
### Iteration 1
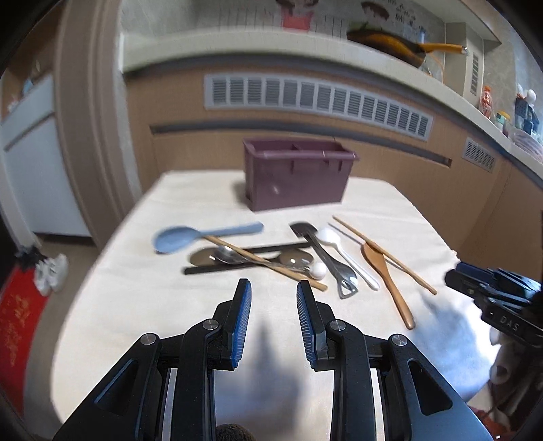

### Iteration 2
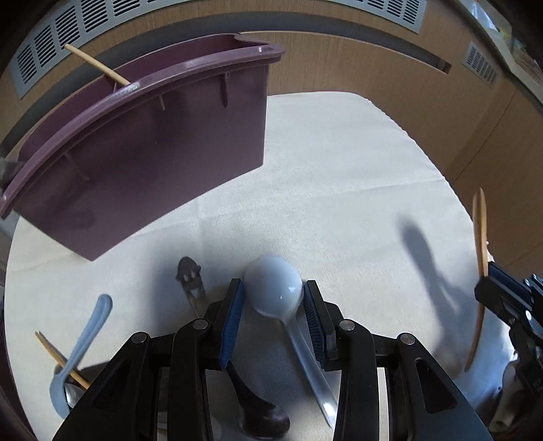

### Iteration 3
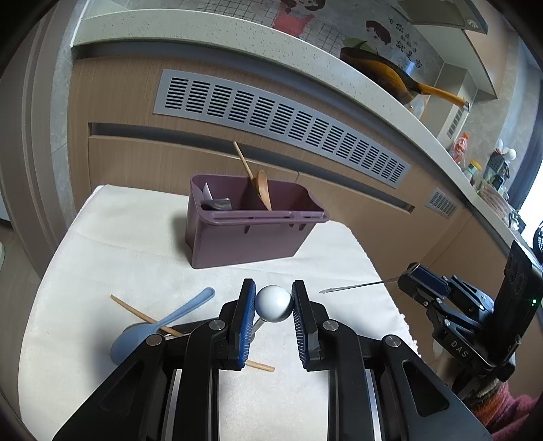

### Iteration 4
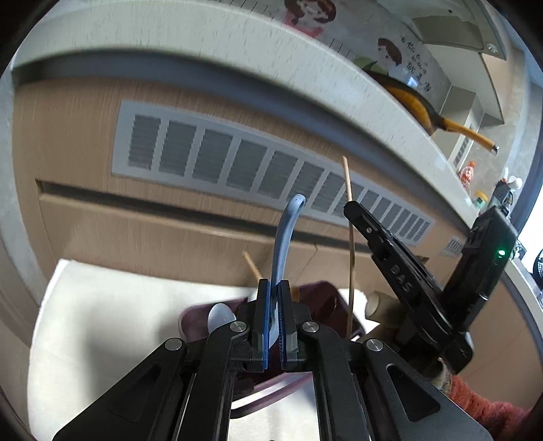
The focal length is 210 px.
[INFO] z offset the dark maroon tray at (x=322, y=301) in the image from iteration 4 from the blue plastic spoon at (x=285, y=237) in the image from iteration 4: 6 in
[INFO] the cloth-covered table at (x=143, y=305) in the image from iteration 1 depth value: 7 in
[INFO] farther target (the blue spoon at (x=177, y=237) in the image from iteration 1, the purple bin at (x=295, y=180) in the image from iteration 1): The purple bin
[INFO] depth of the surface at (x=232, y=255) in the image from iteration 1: 10 in
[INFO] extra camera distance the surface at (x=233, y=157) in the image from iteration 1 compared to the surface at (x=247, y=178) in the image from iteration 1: 5 in
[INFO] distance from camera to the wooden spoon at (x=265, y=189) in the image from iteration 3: 11 in
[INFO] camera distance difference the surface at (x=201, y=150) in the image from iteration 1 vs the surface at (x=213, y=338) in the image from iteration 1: 15 in
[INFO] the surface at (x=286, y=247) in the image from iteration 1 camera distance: 11 in
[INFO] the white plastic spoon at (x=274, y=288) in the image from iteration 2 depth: 5 in
